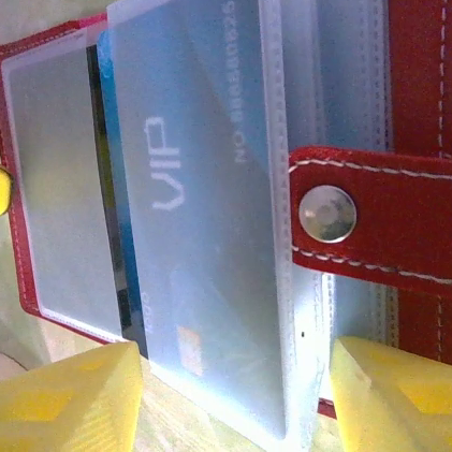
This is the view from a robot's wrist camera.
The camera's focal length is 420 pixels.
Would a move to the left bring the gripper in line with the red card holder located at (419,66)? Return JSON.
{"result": false}

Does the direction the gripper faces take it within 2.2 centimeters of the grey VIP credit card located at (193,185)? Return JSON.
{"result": false}

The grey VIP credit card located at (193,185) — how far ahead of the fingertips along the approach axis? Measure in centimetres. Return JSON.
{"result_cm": 1.1}

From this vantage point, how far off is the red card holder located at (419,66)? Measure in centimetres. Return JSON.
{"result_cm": 7.0}

